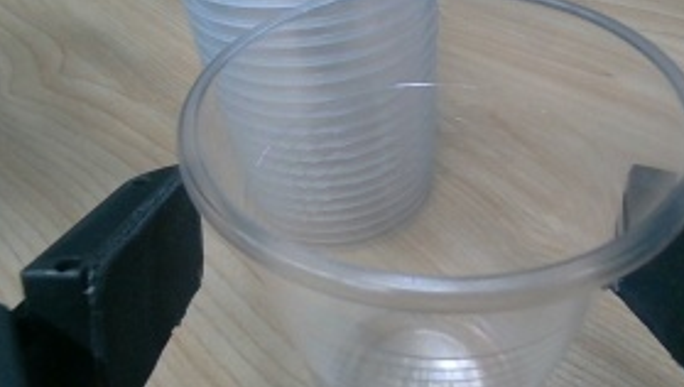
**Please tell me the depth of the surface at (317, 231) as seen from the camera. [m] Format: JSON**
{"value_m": 0.160}

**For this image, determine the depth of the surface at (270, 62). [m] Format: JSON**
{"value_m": 0.123}

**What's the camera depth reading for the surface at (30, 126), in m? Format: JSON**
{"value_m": 0.243}

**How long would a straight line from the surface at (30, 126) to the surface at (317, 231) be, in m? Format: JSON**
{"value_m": 0.163}

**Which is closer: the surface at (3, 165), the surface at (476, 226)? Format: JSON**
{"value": "surface at (476, 226)"}

